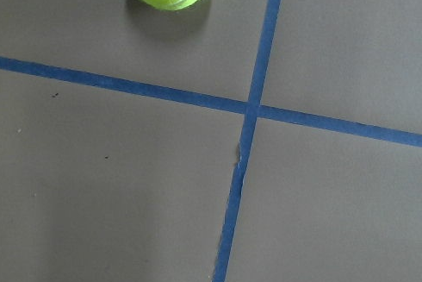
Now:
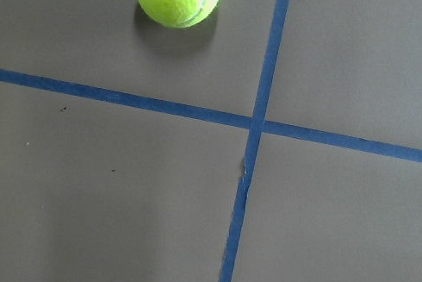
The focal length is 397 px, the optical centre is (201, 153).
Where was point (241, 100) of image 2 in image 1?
[236, 84]
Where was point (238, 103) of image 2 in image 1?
[233, 88]
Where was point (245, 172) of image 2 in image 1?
[241, 158]
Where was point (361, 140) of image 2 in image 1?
[358, 124]
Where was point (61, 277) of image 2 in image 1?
[55, 265]
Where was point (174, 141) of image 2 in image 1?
[168, 127]
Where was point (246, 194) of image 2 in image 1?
[242, 180]
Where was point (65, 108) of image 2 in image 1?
[57, 94]
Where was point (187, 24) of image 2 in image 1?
[179, 6]
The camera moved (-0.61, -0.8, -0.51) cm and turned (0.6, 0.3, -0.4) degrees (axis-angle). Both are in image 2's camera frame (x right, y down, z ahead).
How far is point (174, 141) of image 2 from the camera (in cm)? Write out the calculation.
Match in image 1: (168, 127)
Lens distortion: small
With the camera's turn undone = (168, 127) rotated by (-0.6, -0.3, 0.4) degrees = (166, 131)
Parallax in y = 131 - 141 = -10 px
Pixels from centre = 131 - 153 = -22 px
Depth = (focal length * move down - pixels from centre * move ahead) / parallax = (397 * (-0.8) - (-22) * (-0.51)) / (-10) = (-317.6 - 11.22) / (-10) = -328.82 / (-10) = 32.9 cm
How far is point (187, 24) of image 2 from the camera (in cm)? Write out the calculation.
Match in image 1: (179, 6)
Lens distortion: small
With the camera's turn undone = (179, 6) rotated by (-0.6, -0.3, 0.4) degrees = (178, 11)
Parallax in y = 11 - 24 = -13 px
Pixels from centre = 11 - 153 = -142 px
Depth = (focal length * move down - pixels from centre * move ahead) / parallax = (397 * (-0.8) - (-142) * (-0.51)) / (-13) = (-317.6 - 72.42) / (-13) = -390.02 / (-13) = 30.0 cm
